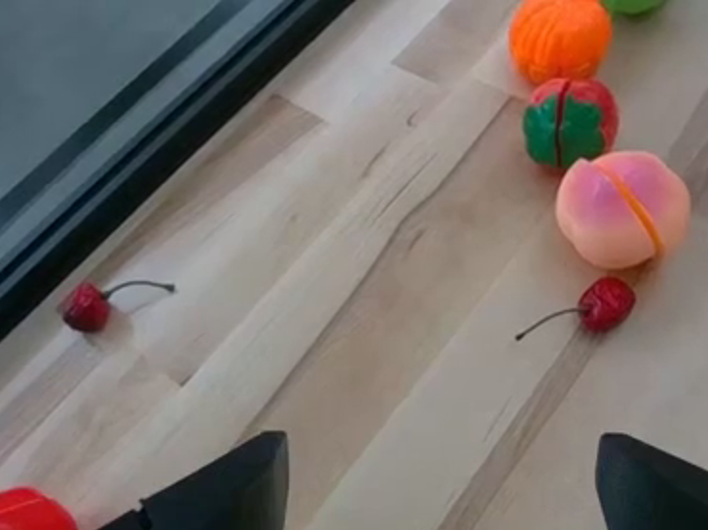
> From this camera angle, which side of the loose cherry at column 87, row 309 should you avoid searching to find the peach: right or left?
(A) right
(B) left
(B) left
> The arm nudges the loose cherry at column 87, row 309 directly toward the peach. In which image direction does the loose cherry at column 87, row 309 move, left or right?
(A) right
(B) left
(A) right
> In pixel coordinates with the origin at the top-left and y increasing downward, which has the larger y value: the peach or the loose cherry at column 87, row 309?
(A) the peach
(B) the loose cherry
(B) the loose cherry
